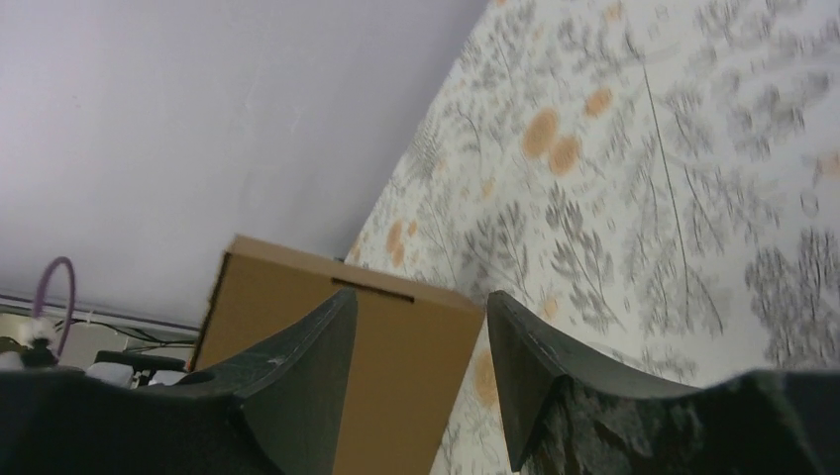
The forward distance from the fingertips along the tool axis to the box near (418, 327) is 63 mm.
